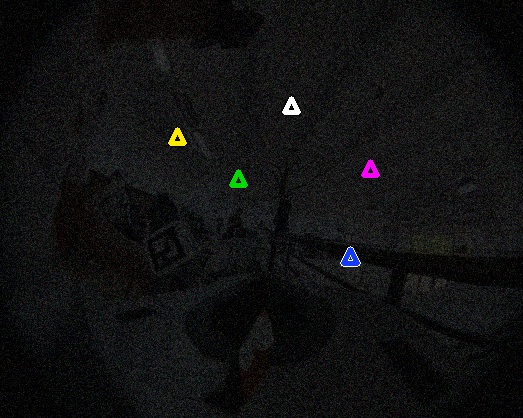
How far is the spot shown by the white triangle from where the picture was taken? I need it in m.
~2.50 m
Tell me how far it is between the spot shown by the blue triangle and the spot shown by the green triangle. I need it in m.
~5.21 m
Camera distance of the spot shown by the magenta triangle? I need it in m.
~4.11 m
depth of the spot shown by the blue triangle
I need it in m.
~0.57 m
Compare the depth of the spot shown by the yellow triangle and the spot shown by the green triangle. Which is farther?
The spot shown by the green triangle
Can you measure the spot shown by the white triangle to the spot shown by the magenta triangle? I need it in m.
~4.23 m
